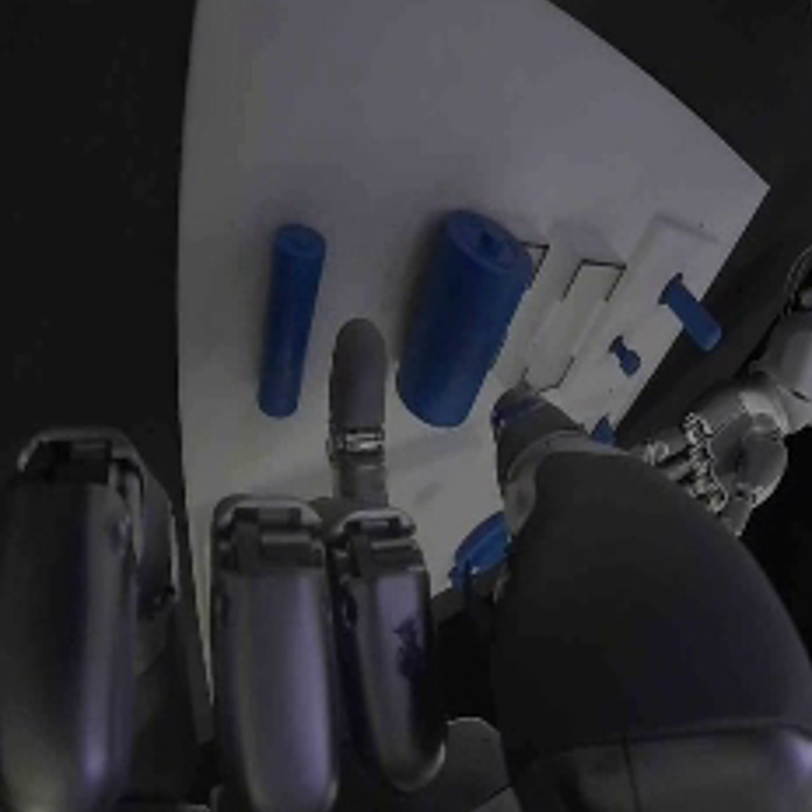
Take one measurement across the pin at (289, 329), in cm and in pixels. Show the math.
Actual span ≈ 4.5 cm
Opposite edges: (281, 418), (300, 227)
Span in the image = √((300 − 281)² + (418 − 227)²) = 192 px
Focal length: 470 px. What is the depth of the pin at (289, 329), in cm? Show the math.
Distance = focal length × actual span ÷ span in the image = 470 × 4.5 ÷ 192 = 11.0 cm
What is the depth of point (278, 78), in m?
0.08
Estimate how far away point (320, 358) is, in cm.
14.5
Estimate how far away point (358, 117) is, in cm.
10.1
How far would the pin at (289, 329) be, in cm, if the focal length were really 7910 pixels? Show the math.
Distance = focal length × actual span ÷ span in the image = 7910 × 4.5 ÷ 192 = 185.4 cm
